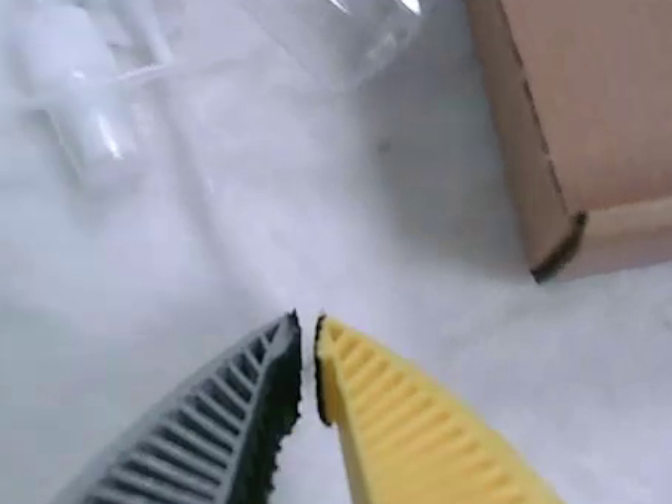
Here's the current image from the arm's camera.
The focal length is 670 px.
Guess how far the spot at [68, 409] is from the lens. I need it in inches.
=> 6.5 inches
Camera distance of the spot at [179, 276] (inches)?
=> 6.7 inches
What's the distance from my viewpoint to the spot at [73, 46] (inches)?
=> 6.9 inches
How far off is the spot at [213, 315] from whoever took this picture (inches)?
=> 6.6 inches
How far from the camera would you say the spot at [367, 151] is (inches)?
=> 6.8 inches
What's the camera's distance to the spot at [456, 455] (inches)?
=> 3.9 inches
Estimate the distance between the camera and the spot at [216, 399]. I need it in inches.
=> 4.3 inches
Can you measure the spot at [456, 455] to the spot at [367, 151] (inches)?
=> 3.6 inches
